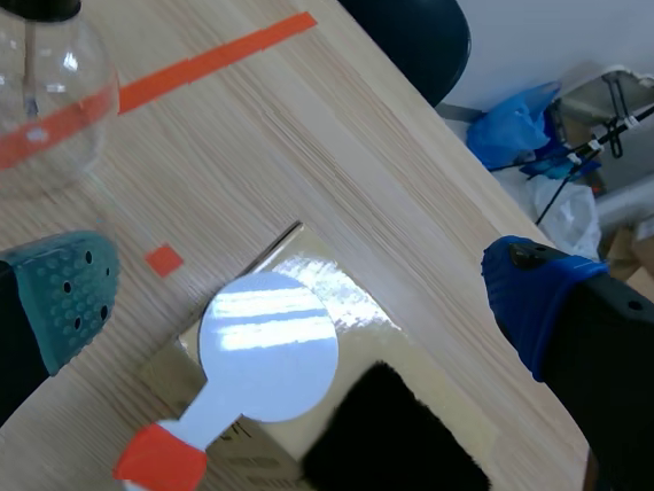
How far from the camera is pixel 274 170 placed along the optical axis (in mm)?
388

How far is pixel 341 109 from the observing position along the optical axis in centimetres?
46.4

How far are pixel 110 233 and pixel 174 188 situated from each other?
58mm

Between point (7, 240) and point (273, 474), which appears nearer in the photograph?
point (273, 474)

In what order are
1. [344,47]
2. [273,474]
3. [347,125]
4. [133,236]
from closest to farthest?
[273,474]
[133,236]
[347,125]
[344,47]

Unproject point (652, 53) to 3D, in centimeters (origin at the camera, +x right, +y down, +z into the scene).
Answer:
(135.5, -80.2, 178.3)

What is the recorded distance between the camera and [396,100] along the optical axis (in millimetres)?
522

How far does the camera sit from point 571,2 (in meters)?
1.420

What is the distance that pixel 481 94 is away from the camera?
175.0cm

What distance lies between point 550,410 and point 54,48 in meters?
0.499

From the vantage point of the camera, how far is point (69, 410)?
25.0 cm

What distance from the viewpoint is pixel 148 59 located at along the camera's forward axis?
367mm

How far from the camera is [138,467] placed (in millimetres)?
168

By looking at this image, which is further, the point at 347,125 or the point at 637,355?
the point at 347,125

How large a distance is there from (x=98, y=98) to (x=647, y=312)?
26.8 cm

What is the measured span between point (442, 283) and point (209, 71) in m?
0.292

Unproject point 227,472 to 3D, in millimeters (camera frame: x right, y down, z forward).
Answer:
(-60, 138, 275)

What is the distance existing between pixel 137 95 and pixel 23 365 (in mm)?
314

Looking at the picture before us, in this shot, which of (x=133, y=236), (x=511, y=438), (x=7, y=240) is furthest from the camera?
(x=511, y=438)

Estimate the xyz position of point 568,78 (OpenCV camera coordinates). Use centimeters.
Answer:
(99.9, -69.1, 179.2)

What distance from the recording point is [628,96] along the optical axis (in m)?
1.825

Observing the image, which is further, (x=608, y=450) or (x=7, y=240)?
(x=7, y=240)

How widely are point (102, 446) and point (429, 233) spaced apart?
33.2 cm
